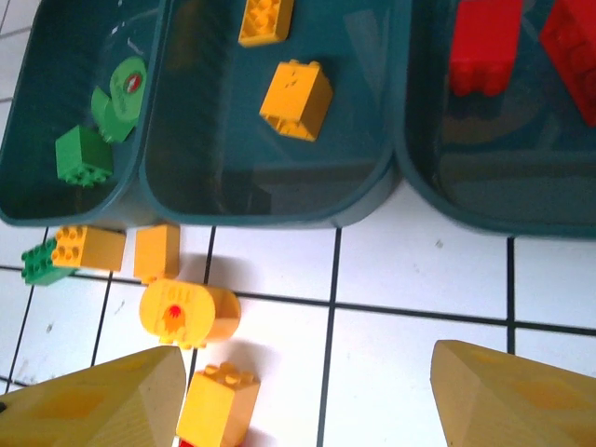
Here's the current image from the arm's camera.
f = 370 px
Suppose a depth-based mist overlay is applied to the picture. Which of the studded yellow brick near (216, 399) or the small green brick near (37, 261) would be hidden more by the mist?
the small green brick
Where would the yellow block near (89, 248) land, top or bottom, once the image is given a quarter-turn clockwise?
top
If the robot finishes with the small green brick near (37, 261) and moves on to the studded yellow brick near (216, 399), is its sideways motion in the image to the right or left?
right
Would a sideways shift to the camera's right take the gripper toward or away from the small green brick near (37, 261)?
away from
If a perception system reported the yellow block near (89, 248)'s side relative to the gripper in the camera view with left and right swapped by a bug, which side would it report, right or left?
right
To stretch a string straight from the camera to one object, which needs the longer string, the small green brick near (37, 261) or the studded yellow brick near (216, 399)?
the small green brick
